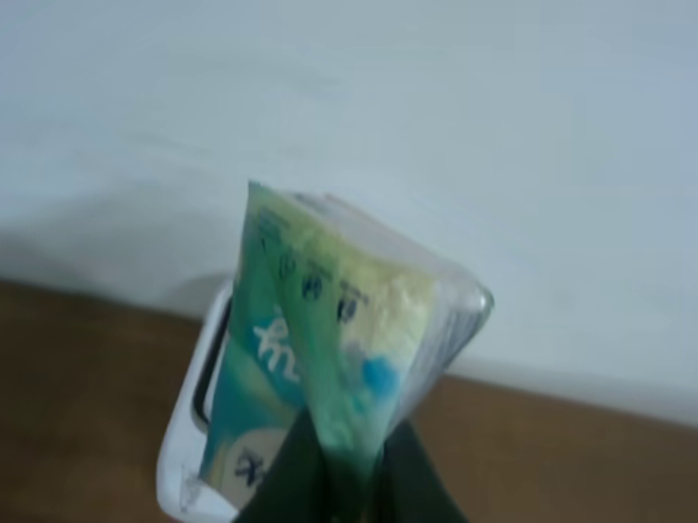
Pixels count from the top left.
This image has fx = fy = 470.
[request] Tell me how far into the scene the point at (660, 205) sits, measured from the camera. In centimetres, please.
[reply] 26.5 cm.
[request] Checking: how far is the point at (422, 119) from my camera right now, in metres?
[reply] 0.250 m.
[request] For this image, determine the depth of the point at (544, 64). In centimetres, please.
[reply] 22.4 cm.
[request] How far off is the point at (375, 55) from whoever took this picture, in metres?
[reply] 0.231 m.
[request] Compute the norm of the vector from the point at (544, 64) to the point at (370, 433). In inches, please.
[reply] 8.4 in.
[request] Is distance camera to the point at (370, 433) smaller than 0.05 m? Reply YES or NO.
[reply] NO.
